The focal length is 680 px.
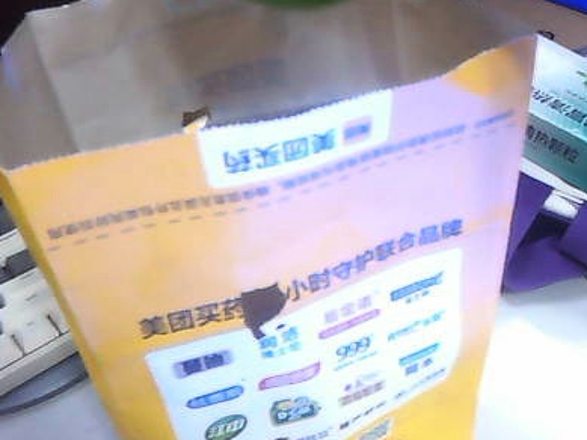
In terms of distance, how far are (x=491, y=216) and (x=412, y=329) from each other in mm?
54

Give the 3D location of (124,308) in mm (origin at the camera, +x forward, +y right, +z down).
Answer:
(209, -50, 26)

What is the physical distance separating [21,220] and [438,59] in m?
0.150

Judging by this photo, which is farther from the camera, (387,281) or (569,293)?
(569,293)

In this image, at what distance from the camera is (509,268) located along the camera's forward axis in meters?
0.476

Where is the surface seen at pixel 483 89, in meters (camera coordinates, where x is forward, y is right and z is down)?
(0.196, 0.055, -0.038)

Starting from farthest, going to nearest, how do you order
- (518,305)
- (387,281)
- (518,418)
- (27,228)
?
(518,305), (518,418), (387,281), (27,228)

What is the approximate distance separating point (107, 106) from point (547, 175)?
1.093ft

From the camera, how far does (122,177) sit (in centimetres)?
18.0

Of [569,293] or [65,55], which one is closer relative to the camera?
[65,55]

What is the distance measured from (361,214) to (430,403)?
0.403ft

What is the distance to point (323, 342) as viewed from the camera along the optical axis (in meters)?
0.244

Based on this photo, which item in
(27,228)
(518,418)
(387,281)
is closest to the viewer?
(27,228)

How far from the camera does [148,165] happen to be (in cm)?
17.9

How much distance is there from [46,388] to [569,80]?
1.406 ft

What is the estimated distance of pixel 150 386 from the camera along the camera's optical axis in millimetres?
235

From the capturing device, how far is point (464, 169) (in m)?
0.213

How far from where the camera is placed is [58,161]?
0.568 ft

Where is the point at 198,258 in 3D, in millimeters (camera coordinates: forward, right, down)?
(203, -28, 11)

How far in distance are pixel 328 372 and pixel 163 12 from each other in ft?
0.498

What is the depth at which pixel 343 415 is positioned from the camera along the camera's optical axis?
0.902 feet

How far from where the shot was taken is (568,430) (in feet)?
1.330

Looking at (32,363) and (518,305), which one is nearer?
(32,363)
